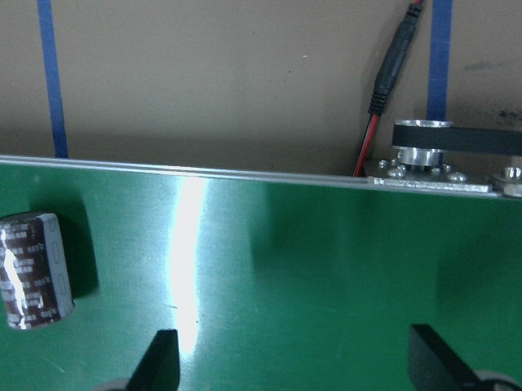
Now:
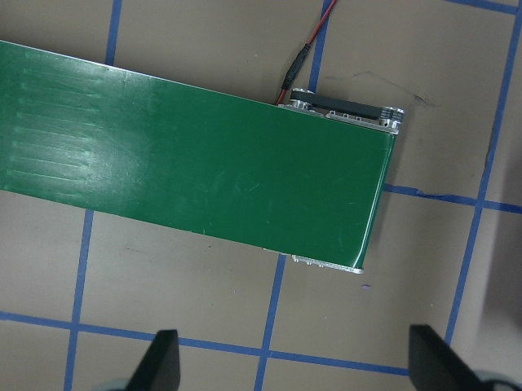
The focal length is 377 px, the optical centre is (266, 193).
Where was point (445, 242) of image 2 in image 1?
out of view
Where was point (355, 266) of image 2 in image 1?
out of view
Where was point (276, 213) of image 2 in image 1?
out of view
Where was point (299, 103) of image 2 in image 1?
[416, 154]
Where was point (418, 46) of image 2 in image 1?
out of view
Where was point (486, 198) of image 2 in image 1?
out of view
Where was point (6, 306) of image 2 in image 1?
out of view
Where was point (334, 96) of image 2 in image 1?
[493, 106]
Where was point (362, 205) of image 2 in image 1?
out of view
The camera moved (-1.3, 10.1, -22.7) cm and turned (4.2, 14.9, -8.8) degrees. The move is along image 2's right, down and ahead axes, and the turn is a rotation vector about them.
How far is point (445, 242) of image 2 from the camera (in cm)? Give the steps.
Same point in image 1: out of view, so can't triangulate
Estimated depth ≈ 48.4 cm
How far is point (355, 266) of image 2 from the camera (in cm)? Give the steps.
Same point in image 1: out of view, so can't triangulate
Estimated depth ≈ 40.7 cm
